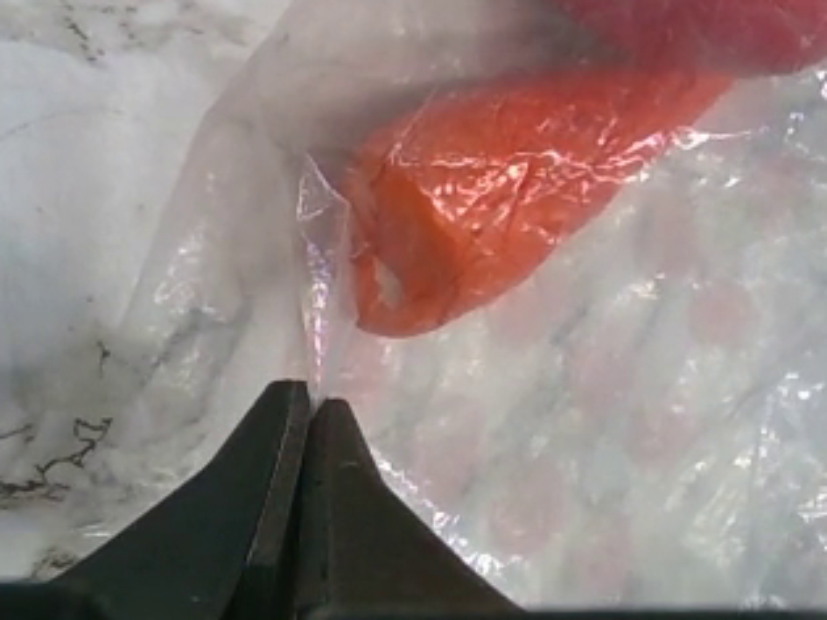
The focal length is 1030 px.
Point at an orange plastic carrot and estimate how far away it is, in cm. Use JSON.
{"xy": [471, 187], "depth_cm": 15.6}
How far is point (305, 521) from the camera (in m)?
0.100
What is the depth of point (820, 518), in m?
0.271
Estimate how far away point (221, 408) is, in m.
0.185
